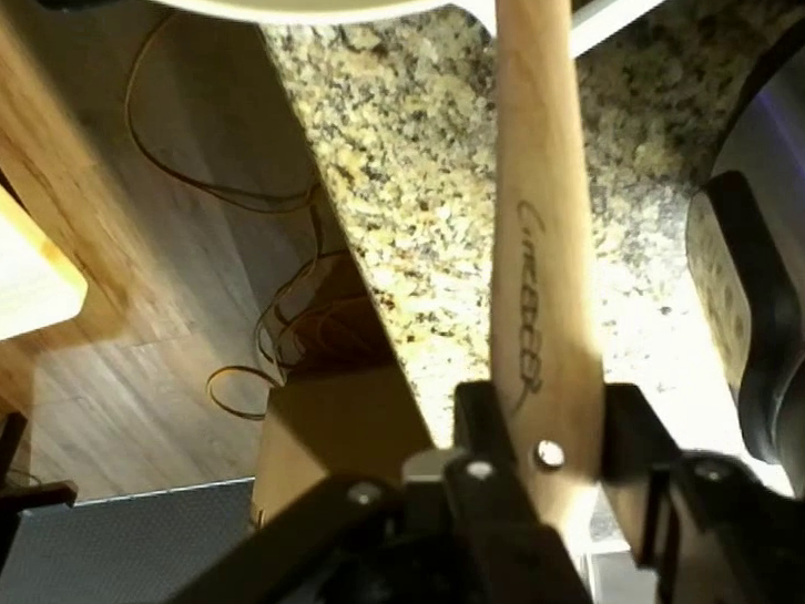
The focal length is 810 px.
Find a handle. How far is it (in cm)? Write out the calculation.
Pixel: (549, 380)
Edges: (493, 259), (592, 254)
Size in pixels = √((592 − 493)² + (259 − 254)²) = 99 px
Real size ≈ 2.0 cm
Distance = focal length × real size / size in pixels = 810 × 2.0 / 99 = 16.4 cm
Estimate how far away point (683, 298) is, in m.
0.54
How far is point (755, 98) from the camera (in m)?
0.38
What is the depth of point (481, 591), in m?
0.09
